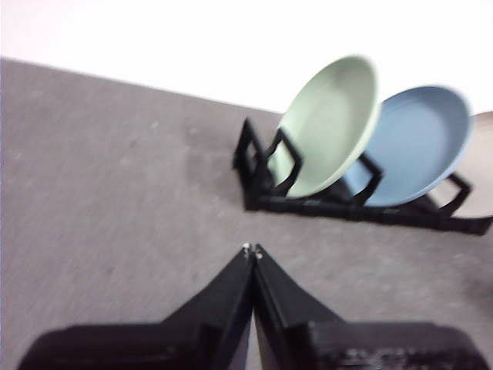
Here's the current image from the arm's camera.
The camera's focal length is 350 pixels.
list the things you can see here green plate, blue plate, beige plate, black rack, black gripper, grey surface
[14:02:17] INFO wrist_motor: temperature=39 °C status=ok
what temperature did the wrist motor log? the wrist motor logged 39 °c.
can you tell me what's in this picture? a black rack holding a green, a blue and a beige plate stands on a grey surface, with a black gripper at the bottom of the view.
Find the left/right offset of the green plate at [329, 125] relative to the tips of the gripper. right by 0.107 m
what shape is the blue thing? round, like a disc
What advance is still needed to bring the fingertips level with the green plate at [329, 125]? around 0.371 m
